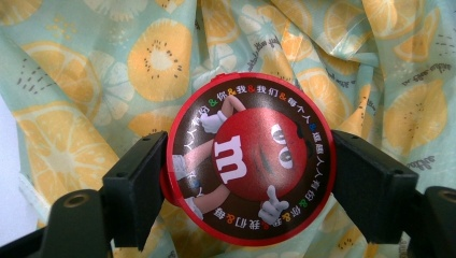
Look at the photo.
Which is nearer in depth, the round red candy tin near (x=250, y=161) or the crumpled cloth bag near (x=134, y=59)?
the round red candy tin
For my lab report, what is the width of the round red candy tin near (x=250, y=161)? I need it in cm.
6.2 cm
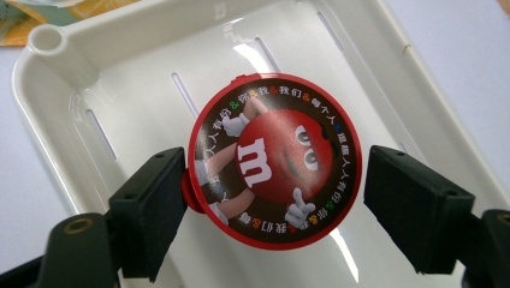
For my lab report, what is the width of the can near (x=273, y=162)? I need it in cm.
5.5 cm
